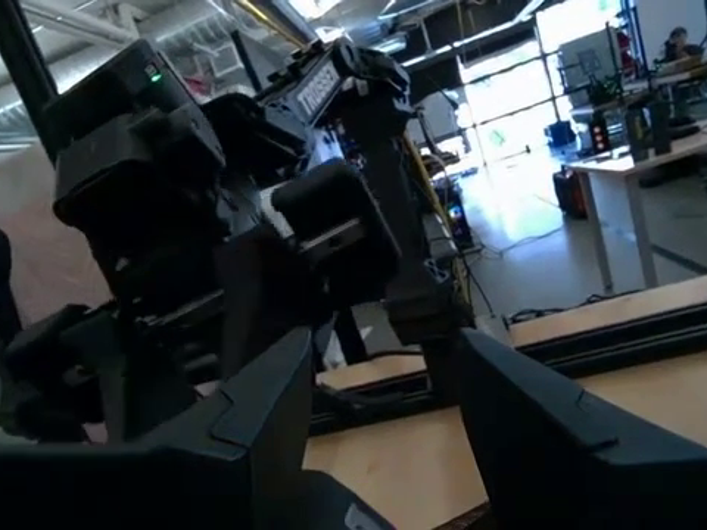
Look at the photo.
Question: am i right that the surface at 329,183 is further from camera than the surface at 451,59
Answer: no

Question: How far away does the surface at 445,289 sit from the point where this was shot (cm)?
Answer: 54.7 cm

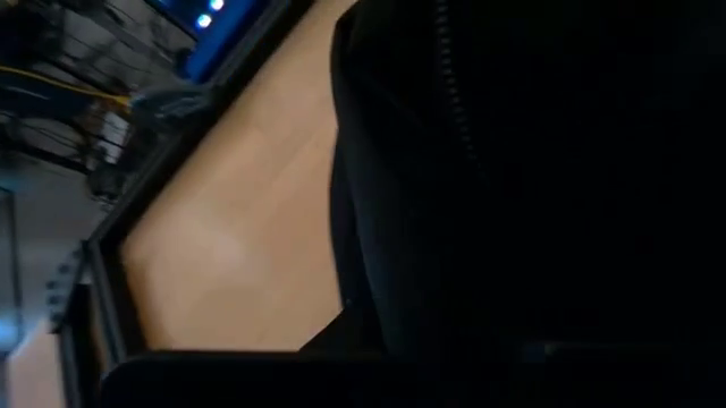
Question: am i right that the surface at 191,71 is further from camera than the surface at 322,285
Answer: yes

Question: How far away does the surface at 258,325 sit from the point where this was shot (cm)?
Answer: 23.6 cm

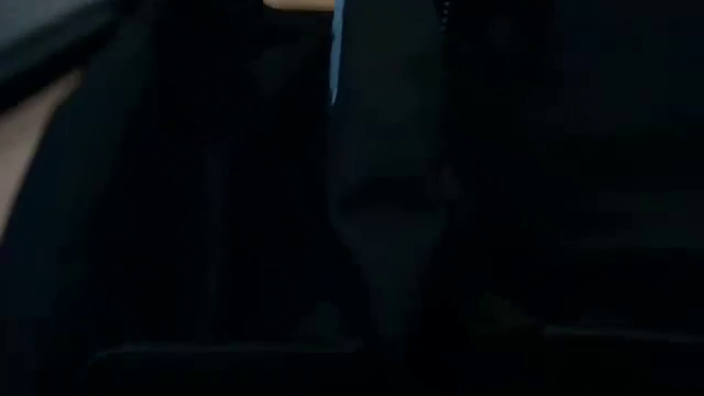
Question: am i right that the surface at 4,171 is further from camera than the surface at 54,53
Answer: no

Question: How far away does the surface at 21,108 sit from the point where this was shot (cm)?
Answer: 18.4 cm

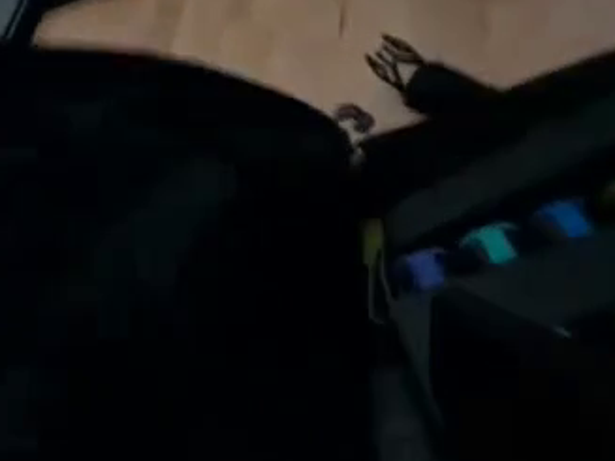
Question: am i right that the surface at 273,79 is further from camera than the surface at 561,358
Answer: yes

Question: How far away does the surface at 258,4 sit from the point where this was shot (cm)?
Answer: 43.2 cm

